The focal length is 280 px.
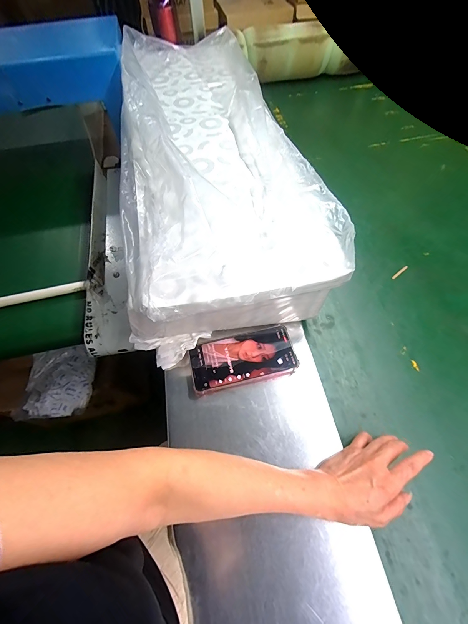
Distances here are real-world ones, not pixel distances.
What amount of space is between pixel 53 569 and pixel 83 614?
3.0 cm

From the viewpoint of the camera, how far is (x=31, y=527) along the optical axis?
0.17 m

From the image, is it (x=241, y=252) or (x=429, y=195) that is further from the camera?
(x=429, y=195)

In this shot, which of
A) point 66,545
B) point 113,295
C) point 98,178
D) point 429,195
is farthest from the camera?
point 98,178

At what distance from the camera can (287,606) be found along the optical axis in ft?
1.00

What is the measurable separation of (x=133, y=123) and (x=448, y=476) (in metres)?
0.78

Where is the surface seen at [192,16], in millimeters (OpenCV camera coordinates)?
(-128, -916, 874)

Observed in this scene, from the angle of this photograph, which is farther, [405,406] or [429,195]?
[429,195]

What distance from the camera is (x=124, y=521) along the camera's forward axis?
8.73 inches

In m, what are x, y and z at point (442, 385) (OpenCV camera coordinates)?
(0.340, 0.119, 0.460)

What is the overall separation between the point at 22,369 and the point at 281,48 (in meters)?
1.35

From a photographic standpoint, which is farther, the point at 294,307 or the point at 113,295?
the point at 113,295

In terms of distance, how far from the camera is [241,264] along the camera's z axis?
42.6 centimetres

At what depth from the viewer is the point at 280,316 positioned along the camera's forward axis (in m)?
0.46

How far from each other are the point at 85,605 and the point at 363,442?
0.34 meters

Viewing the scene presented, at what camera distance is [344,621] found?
29.9 centimetres

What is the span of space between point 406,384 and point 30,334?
724 millimetres

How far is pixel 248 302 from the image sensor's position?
37.6 cm

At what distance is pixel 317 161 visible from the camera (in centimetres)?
75.6

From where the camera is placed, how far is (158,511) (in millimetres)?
257

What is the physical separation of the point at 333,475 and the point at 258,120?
0.64 meters

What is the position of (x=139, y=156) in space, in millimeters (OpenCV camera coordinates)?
(-178, -293, 531)

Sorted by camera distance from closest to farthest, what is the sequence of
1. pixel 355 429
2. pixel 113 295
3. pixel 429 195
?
pixel 355 429 < pixel 113 295 < pixel 429 195
